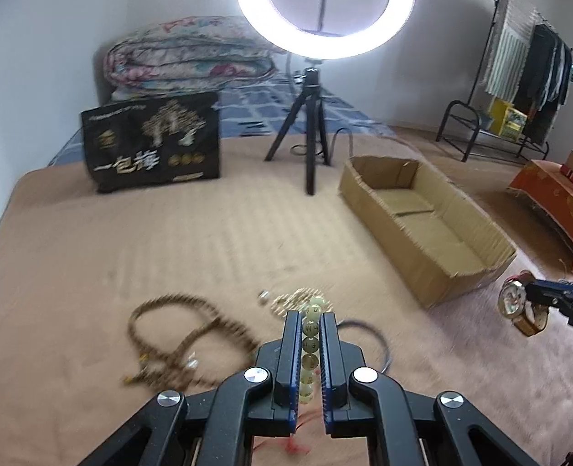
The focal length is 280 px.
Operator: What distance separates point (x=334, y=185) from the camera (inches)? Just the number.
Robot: 19.0
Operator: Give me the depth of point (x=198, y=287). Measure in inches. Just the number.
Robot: 11.4
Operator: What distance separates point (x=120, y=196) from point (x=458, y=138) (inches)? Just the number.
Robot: 97.9
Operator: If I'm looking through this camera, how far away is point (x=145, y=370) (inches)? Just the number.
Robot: 8.2
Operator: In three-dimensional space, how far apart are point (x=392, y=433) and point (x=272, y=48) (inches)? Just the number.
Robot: 47.7
